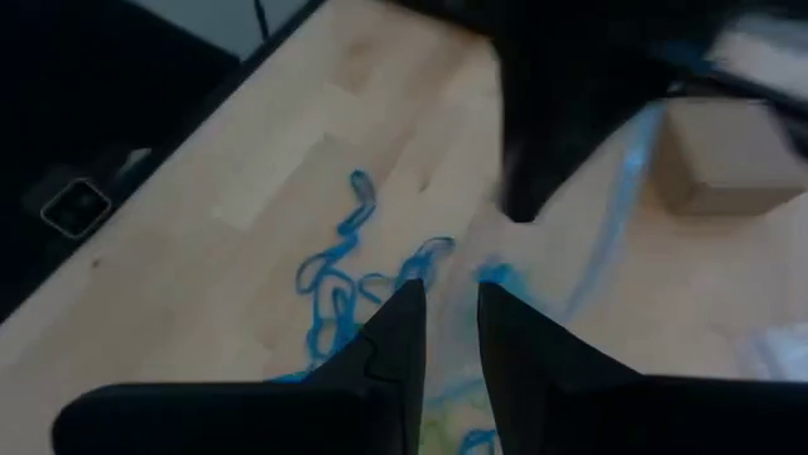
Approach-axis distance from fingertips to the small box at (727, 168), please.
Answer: 27.8 cm.
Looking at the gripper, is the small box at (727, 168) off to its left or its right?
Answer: Right.
